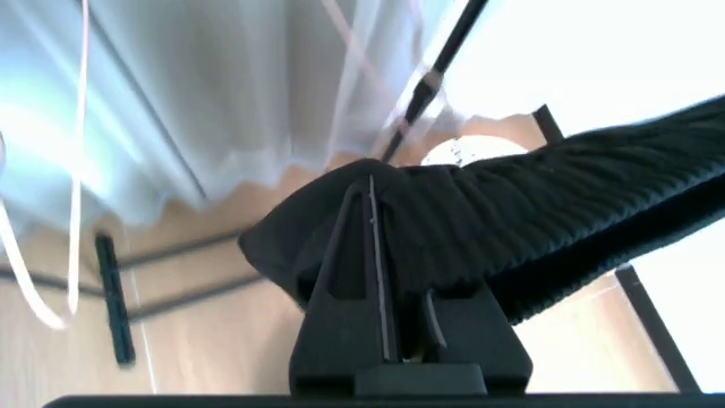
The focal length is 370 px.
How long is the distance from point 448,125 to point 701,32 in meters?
0.775

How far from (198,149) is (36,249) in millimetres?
669

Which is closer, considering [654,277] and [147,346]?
[147,346]

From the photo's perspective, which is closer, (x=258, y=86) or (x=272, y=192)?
(x=258, y=86)

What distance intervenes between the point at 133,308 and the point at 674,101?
1.792 meters

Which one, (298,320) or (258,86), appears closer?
(258,86)

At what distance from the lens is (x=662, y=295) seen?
131.7 centimetres

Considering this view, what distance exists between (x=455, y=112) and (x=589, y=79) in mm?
519

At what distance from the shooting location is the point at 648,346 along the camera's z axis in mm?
1365

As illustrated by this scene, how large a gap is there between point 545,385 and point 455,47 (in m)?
1.244

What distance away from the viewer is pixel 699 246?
117.9 cm

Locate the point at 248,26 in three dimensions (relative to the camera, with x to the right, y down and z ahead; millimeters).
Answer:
(-188, -304, 627)

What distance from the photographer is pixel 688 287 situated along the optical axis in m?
1.234

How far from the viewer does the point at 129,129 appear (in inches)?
31.83

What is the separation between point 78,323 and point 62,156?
591 millimetres

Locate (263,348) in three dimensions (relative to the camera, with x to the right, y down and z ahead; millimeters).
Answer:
(-298, 447, 1148)

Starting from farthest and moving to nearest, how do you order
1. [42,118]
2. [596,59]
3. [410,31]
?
[596,59]
[410,31]
[42,118]

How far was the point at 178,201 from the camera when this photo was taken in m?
1.246

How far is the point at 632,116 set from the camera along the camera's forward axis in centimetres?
127.4

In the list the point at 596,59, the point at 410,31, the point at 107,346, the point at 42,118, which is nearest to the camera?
the point at 42,118

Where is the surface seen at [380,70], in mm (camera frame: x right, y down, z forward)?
(55, -354, 976)

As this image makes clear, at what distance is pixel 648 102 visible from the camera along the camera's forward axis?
47.57 inches

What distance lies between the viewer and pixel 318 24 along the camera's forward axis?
2.367 feet
